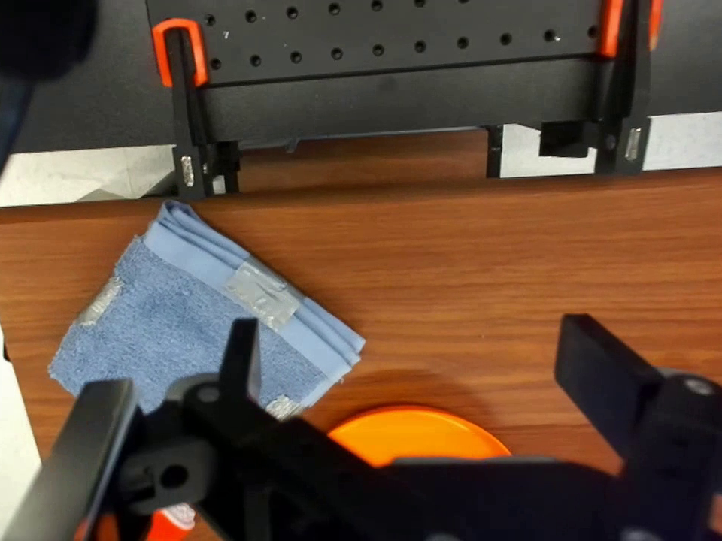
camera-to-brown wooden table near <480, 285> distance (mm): 387
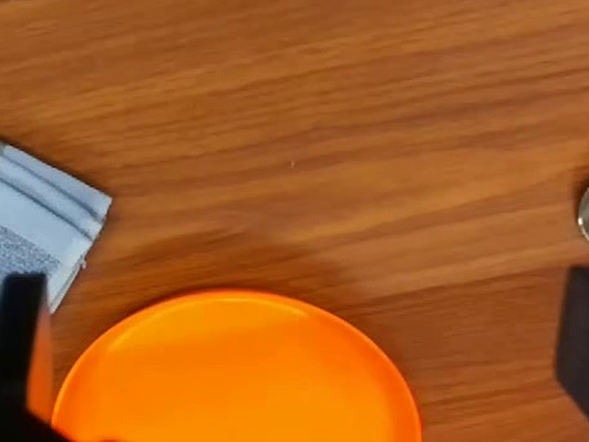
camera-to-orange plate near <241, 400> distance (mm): 485
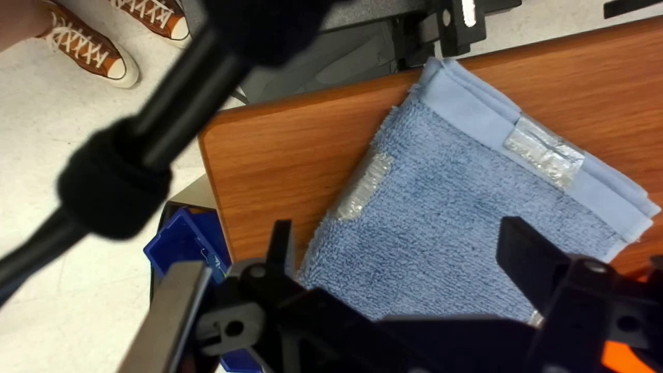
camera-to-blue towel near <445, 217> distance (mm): 222
